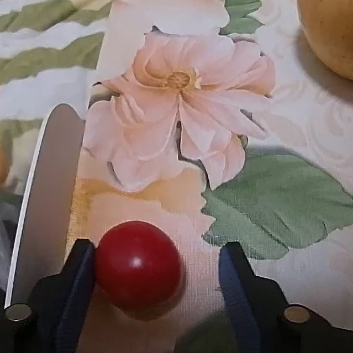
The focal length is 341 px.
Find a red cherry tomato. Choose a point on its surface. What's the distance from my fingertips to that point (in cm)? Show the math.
Where the fingertips would meet: pixel (157, 252), depth ≈ 13.1 cm
Red cherry tomato: pixel (138, 270), depth ≈ 10.5 cm
Forward = object depth − fingertip depth = 10.5 − 13.1 = -2.6 cm
Right of the fingertips ≈ -0.6 cm
Down from the fingertips ≈ 0.0 cm
Total distance = √(forward² + right² + down²) = √((-2.6)² + (-0.6)² + 0.0²) = 2.7 cm
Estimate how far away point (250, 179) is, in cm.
13.8
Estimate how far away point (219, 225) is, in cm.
13.2
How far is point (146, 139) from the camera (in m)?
0.155
